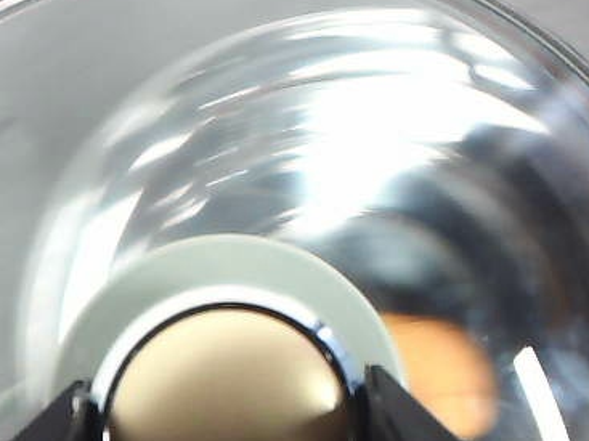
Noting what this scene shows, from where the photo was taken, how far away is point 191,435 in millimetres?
108

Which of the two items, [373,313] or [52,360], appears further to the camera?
[52,360]

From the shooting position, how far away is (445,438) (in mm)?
102

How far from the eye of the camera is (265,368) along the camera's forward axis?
111 millimetres

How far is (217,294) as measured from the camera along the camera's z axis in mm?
113

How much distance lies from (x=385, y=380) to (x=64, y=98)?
26.6cm

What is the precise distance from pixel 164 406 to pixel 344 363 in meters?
0.03

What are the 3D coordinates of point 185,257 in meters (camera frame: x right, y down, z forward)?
(-0.018, 0.006, 0.119)

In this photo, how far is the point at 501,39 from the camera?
7.95 inches

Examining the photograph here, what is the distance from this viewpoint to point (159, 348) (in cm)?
10.9

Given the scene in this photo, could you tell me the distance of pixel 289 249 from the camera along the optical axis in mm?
122

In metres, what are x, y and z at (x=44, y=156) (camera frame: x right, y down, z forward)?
(-0.130, -0.033, 0.370)

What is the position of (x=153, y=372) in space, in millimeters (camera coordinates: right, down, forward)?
(-21, 23, 109)

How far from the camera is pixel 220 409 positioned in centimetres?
10.9

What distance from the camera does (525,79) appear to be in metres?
0.20

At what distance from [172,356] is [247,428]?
16 mm

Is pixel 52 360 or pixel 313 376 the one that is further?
pixel 52 360

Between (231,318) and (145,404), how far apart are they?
18 mm

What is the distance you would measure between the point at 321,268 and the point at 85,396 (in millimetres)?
44

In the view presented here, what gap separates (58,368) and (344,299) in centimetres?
5.1
